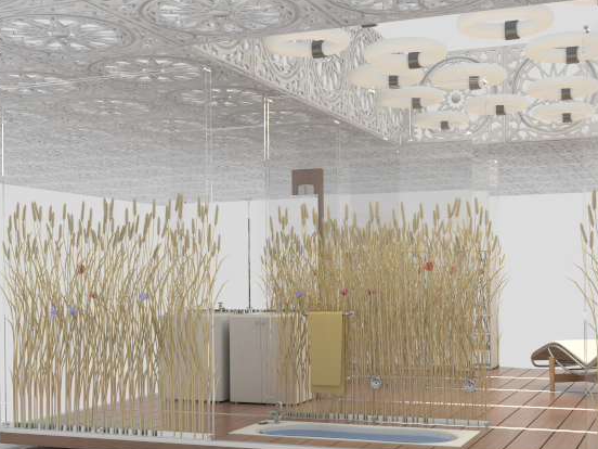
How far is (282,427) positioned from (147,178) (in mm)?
2180

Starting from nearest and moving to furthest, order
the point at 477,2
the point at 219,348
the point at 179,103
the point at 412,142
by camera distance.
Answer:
the point at 477,2, the point at 179,103, the point at 412,142, the point at 219,348

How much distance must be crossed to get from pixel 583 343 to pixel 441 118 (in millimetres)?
3288

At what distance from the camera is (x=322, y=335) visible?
7.55 m

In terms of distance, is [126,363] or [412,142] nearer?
[126,363]

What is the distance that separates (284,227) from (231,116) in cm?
244

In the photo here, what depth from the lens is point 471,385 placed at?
716cm

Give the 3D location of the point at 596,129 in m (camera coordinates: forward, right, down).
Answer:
(5.75, 1.75, -0.55)

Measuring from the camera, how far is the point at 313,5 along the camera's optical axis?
19.7 ft

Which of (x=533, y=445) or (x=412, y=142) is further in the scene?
(x=412, y=142)

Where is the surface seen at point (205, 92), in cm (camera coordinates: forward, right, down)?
(672, -65, -91)

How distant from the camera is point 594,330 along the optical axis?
568cm

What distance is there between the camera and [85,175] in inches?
278

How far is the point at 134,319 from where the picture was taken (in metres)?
6.84

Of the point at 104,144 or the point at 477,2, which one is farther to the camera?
the point at 104,144

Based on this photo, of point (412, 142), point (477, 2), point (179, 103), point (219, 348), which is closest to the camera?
point (477, 2)

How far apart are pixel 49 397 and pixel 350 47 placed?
5.30m

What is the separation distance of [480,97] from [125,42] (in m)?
2.63

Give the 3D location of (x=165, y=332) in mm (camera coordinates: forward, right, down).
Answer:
(6746, -948, 763)

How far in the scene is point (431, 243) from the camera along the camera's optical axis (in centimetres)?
735

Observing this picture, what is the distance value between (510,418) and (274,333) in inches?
79.0

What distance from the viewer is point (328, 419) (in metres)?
7.61

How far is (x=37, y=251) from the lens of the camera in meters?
7.19
